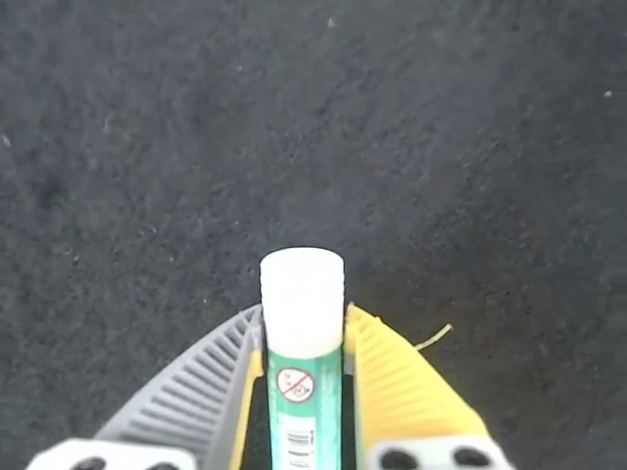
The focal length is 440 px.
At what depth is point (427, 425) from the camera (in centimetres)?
9.3

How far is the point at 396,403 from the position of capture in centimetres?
10.0

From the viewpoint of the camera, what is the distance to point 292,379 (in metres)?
0.122

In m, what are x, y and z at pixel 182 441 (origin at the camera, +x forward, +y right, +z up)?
(0.086, -0.025, -0.039)

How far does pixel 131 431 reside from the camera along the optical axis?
8.8cm

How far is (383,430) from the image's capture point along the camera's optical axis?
93mm

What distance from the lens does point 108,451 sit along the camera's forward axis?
78 mm

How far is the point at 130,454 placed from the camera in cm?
7.8

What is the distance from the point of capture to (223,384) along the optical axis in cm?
10.1

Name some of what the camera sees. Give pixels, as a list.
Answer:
- green glue stick (302, 334)

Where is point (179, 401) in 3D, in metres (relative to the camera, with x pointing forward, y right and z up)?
(0.096, -0.028, -0.035)
